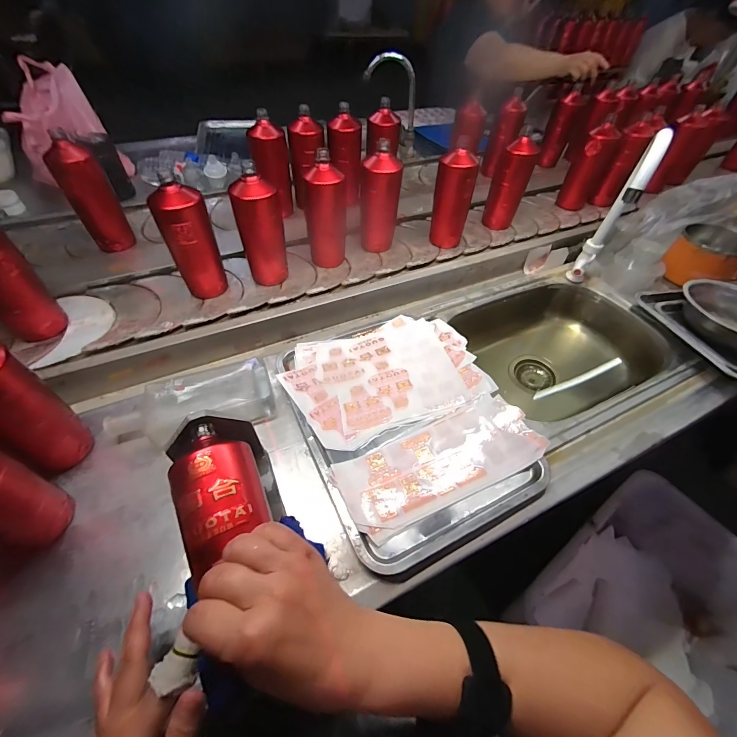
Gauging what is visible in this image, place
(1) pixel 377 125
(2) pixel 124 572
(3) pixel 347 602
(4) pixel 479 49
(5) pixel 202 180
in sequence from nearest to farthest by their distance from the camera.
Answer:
(3) pixel 347 602, (2) pixel 124 572, (1) pixel 377 125, (5) pixel 202 180, (4) pixel 479 49

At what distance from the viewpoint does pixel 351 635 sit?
0.724ft

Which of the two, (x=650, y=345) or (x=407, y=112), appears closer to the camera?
(x=650, y=345)

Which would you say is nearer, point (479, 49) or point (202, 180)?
point (202, 180)

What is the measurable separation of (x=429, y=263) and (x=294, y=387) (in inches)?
16.61

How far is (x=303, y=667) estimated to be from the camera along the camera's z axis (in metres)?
0.202

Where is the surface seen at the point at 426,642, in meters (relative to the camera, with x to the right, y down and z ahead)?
(0.039, 0.187, 0.235)

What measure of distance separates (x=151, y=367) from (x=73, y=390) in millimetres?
106

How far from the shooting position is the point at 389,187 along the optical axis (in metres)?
0.683

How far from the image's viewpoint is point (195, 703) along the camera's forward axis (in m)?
0.251

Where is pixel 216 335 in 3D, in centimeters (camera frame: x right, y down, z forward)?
(-26.2, -5.6, 59.1)

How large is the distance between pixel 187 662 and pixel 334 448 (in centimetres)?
26.4

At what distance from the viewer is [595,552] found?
38.33 inches

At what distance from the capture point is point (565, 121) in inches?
41.52

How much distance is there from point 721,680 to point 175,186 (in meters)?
1.488

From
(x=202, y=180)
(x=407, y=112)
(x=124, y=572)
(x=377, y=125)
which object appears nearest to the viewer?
(x=124, y=572)

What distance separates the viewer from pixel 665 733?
21.6 centimetres

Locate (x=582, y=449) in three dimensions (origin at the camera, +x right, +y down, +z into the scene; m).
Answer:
(0.309, 0.116, 0.496)

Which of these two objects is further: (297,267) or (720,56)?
(720,56)

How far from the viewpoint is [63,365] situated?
520 mm

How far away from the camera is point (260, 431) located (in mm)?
501

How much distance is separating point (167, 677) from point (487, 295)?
728mm

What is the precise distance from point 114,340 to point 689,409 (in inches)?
37.07
